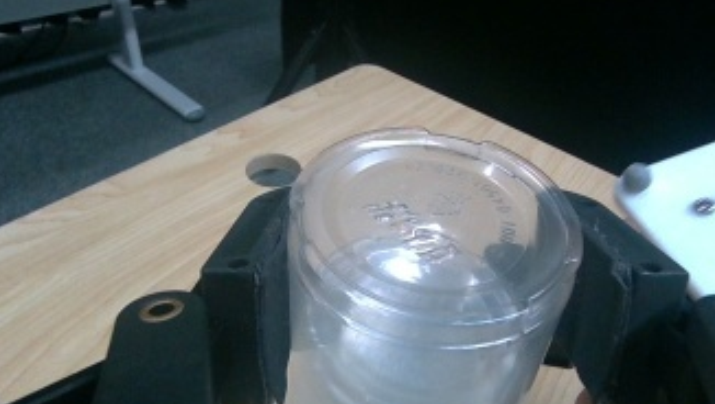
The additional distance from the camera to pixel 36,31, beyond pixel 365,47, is forty-six centimetres.
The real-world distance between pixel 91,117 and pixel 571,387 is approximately one hundred fifty-six centimetres.
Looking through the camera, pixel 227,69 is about one hundred eighty-one centimetres away.
